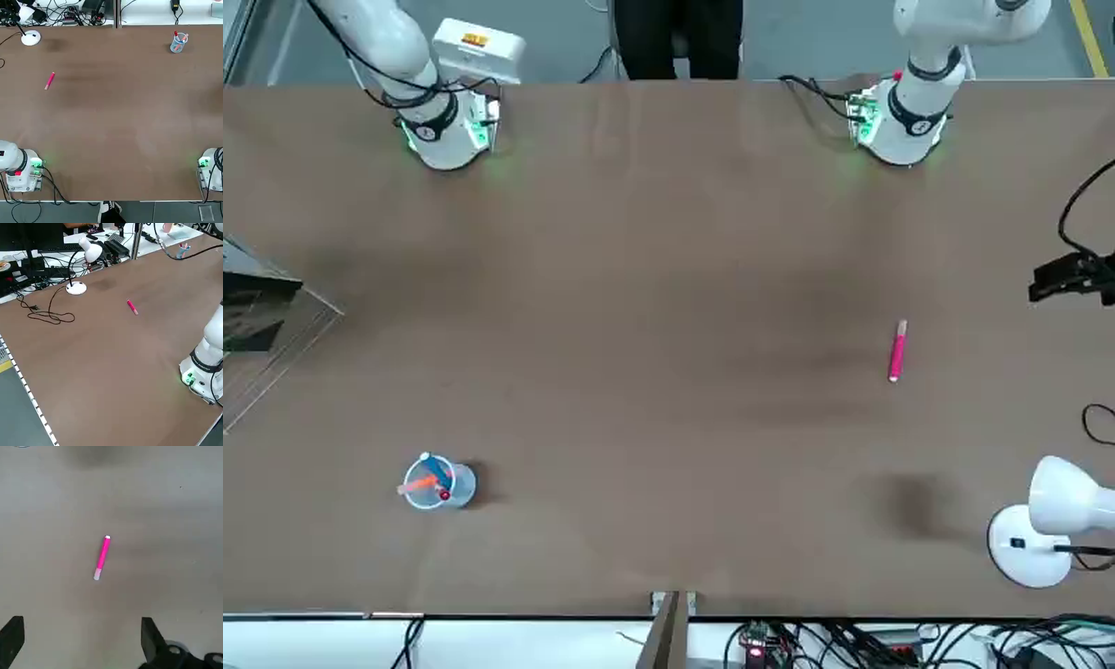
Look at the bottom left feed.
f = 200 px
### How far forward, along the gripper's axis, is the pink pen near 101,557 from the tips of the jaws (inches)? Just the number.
16.2

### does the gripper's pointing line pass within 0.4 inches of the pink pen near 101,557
no

